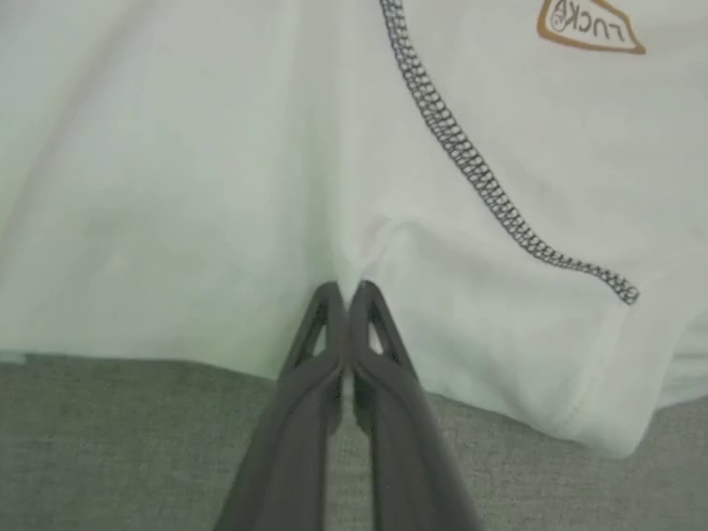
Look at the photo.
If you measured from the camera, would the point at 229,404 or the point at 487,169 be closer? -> The point at 229,404.
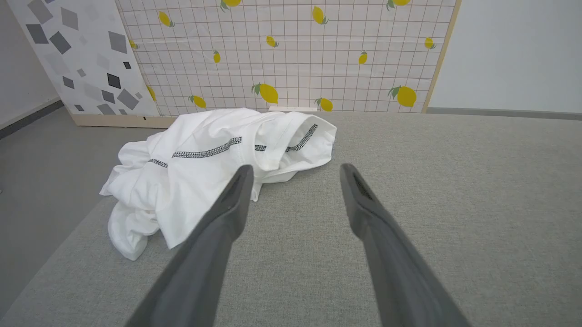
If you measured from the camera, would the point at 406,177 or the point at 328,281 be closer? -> The point at 328,281.
